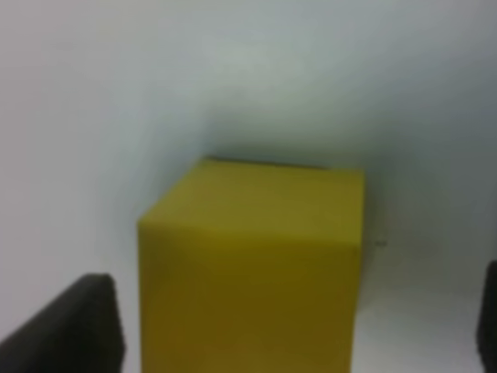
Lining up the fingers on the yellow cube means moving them 1 cm left and 2 cm up.
